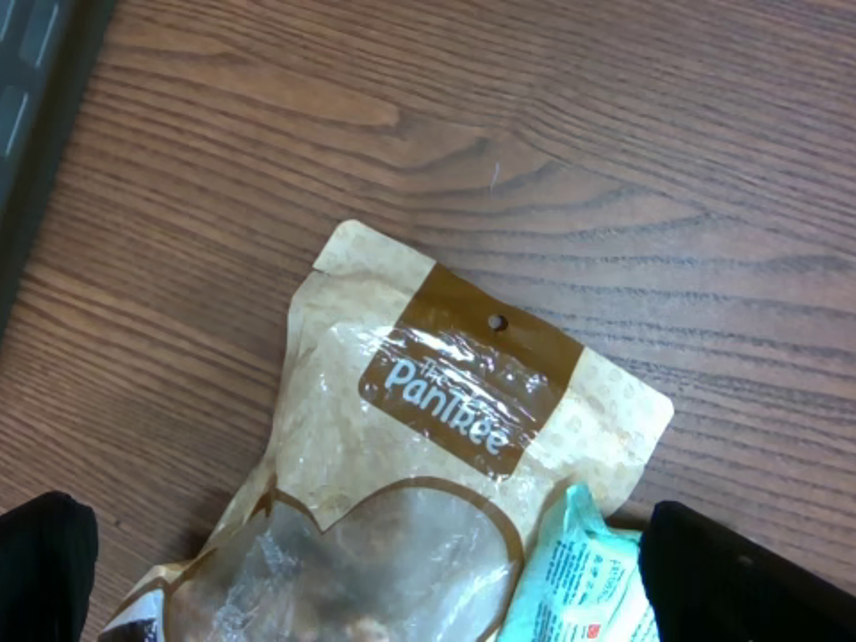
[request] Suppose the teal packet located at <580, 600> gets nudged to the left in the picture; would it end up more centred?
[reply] yes
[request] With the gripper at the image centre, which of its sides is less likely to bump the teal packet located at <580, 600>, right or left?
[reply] left
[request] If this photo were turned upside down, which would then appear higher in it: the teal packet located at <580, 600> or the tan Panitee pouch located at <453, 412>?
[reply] the teal packet
